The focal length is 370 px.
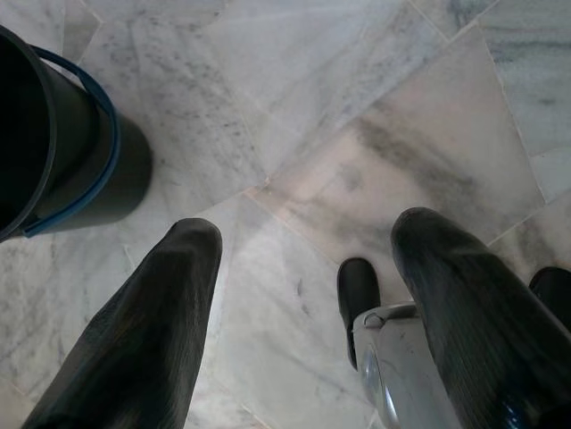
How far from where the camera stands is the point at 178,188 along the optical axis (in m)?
0.68

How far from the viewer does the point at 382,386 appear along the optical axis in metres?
0.25

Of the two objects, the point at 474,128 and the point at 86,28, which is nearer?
the point at 474,128

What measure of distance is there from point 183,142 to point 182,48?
0.18 metres

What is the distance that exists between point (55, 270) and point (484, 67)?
2.914 ft

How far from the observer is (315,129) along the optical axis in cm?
64.5

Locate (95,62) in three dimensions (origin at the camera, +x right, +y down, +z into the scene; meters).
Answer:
(-0.389, -0.306, 0.702)

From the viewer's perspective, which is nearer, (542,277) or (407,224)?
(407,224)

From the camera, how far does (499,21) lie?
607 millimetres

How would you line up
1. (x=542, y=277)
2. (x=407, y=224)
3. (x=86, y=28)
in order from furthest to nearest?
(x=86, y=28), (x=542, y=277), (x=407, y=224)

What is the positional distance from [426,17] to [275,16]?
26.7 centimetres

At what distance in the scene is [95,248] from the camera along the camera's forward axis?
70.5 centimetres

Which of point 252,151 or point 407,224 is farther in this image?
point 252,151

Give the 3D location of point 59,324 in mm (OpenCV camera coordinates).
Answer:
(-470, 217, 720)

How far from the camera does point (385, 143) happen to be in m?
0.63

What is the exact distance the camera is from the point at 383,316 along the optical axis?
327 mm

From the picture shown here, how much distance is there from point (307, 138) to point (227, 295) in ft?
1.05

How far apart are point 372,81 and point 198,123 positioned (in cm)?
32.5

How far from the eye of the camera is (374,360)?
0.28 metres

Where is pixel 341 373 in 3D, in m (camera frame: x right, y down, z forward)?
(0.088, 0.278, 0.642)

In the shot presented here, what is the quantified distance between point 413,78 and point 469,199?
9.09 inches

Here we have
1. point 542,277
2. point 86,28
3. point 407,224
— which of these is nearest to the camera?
point 407,224

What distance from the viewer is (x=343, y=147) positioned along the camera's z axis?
2.096 feet
